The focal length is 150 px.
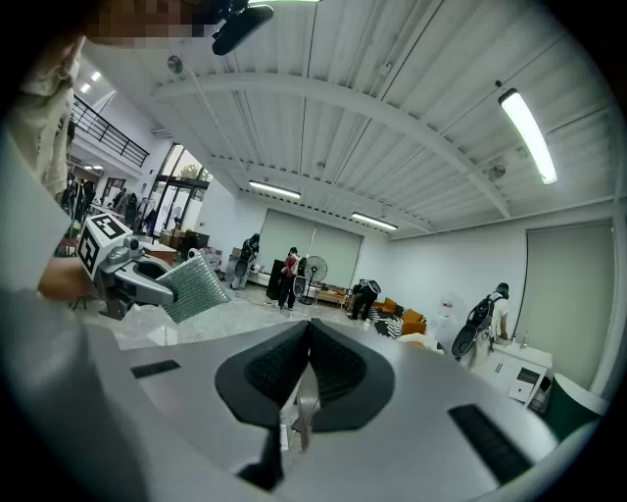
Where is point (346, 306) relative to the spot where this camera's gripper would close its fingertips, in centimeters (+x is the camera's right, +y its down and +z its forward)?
(104.3, 182.0, 450.8)

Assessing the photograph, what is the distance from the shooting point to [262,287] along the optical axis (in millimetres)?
4463

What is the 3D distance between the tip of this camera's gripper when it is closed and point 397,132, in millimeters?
2031

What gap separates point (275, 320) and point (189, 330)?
1545 mm

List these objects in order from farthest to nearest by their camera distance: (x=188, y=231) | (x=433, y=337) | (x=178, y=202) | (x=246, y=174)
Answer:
(x=178, y=202)
(x=188, y=231)
(x=246, y=174)
(x=433, y=337)

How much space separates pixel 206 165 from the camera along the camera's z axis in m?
2.688

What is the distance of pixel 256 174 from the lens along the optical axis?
293.7 cm

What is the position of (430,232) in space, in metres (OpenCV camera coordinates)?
(2.935, -0.412, 3.190)

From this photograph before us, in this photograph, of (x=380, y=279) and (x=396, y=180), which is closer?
(x=396, y=180)

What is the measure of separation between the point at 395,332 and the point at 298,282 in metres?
2.432

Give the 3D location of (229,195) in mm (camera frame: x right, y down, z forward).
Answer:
(-2969, -1874, 4620)

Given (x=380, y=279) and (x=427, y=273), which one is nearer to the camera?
(x=427, y=273)

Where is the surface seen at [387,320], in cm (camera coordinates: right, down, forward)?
(176.1, 171.8, 318.1)

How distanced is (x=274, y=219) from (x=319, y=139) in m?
3.463

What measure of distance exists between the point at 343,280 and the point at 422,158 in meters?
4.264

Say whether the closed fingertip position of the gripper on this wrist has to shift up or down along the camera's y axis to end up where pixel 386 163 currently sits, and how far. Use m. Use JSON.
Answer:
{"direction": "up", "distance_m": 1.303}

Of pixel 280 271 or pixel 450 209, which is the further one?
pixel 280 271

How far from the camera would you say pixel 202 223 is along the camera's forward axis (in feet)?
14.556

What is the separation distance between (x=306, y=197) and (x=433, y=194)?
121.43 inches

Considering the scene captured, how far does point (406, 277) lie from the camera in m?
3.835

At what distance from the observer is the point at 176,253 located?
375.1 cm

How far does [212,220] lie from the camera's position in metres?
4.492

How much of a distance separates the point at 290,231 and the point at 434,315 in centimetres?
453.2

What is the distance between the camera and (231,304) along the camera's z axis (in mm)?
2707

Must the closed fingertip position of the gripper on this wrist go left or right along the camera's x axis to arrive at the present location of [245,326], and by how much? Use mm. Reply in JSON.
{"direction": "left", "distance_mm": 1124}

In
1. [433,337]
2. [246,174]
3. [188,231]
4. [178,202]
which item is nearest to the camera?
[433,337]

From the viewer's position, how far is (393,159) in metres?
1.731
